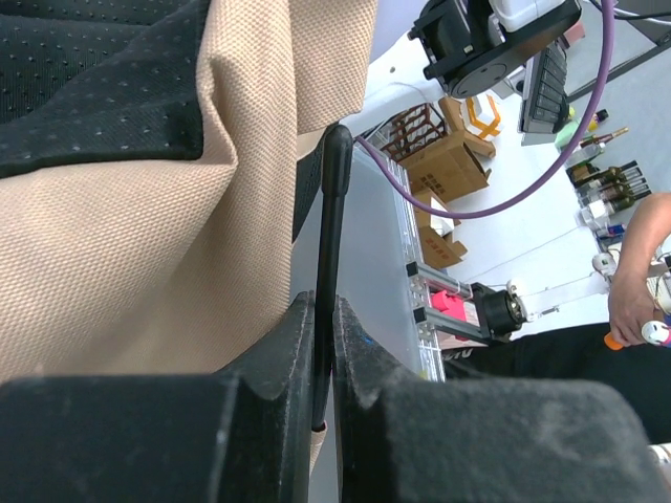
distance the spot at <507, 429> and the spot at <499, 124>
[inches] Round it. ~106 in
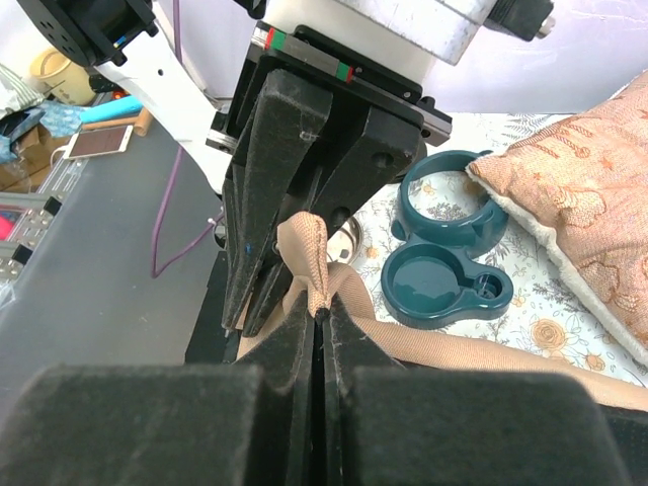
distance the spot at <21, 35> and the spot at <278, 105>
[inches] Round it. ~102 in
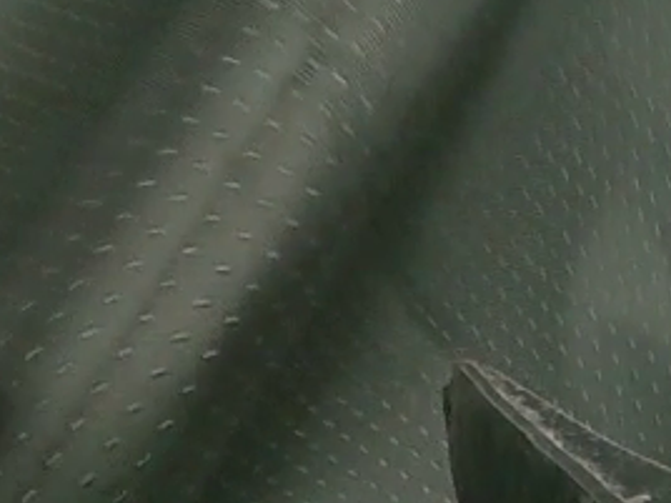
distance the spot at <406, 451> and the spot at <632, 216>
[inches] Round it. ~4 in
